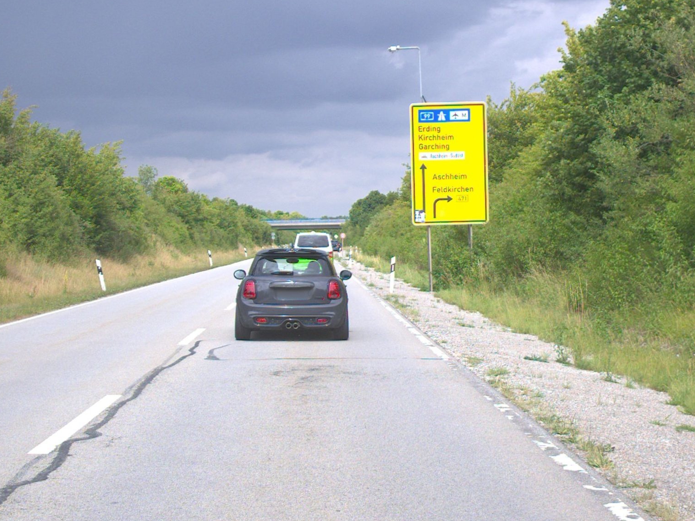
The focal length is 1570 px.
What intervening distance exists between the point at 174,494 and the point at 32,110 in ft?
185

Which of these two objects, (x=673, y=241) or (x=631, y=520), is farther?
(x=673, y=241)

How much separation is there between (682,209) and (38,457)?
1756 cm

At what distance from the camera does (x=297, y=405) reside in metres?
14.6

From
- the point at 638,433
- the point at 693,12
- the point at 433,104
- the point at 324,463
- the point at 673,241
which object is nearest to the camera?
the point at 324,463

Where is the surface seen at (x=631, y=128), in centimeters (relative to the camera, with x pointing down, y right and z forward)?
(-281, 606, 3362)

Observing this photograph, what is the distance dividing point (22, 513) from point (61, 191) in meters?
54.4

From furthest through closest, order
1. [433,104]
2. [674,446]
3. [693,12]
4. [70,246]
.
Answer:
[70,246], [433,104], [693,12], [674,446]

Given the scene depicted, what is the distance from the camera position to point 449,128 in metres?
49.5

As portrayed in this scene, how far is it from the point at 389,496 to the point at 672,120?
66.2ft

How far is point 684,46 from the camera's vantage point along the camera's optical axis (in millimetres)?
28695

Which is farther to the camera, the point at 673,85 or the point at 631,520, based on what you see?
the point at 673,85

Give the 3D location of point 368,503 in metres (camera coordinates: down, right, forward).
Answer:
(1.39, 0.12, 9.06)

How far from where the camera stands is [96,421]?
13.0 meters

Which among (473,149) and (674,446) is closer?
(674,446)

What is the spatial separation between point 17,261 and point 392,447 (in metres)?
39.2

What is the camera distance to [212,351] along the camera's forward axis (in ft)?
71.2

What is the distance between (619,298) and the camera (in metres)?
29.7

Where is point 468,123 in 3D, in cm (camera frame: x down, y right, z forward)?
(-430, 382, 4953)

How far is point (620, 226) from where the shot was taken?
34.5m

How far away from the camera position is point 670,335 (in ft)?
81.8

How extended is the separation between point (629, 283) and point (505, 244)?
1561 centimetres

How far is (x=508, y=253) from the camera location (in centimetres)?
4343
